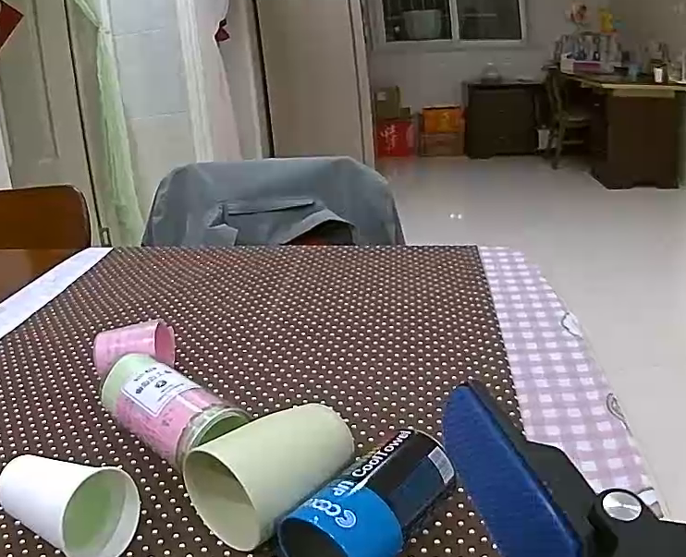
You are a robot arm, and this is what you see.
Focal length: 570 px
- the depth at the surface at (244, 317)? Tell me briefly.
- 0.680m from the camera.
- Distance of the surface at (125, 274) from the lens? Tell me briefly.
- It's 0.818m away.
- Does the camera see the surface at (202, 236) from a shorter distance than the surface at (506, 473)?
- no
- In this picture, how far from the camera is the surface at (468, 345)? Tell me briefly.
- It's about 0.597m away.
